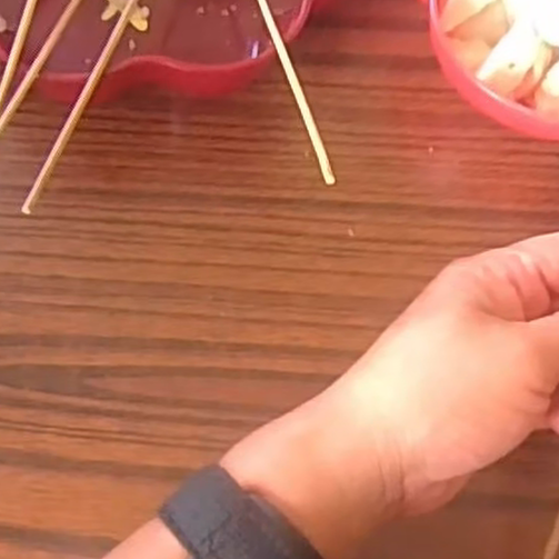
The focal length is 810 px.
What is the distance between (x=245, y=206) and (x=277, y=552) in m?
0.150

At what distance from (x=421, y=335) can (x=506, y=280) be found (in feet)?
0.122

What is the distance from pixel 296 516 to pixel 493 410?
0.213 ft

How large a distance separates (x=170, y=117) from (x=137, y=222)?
52 mm

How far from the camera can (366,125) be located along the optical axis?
1.165ft

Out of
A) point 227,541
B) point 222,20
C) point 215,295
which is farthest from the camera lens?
point 222,20

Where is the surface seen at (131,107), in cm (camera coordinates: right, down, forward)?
(-6.4, -7.5, 34.4)

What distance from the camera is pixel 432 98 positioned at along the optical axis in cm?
36.3

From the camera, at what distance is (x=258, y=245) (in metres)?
0.330

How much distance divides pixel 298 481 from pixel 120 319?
10.8cm

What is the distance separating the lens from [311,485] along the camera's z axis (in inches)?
9.43

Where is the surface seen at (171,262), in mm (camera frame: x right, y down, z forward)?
(-44, -7, 323)

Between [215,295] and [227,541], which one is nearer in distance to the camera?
[227,541]

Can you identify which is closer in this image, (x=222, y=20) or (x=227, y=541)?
(x=227, y=541)

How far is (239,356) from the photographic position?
0.313 metres

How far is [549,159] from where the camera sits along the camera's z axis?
356mm

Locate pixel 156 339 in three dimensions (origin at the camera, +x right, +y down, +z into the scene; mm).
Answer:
(-48, 23, 310)

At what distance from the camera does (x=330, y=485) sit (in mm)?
241

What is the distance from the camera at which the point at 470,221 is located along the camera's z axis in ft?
1.127

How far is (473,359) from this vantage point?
0.823ft

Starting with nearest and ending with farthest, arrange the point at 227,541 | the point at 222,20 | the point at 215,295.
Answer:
the point at 227,541 → the point at 215,295 → the point at 222,20

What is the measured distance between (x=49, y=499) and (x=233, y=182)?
146mm
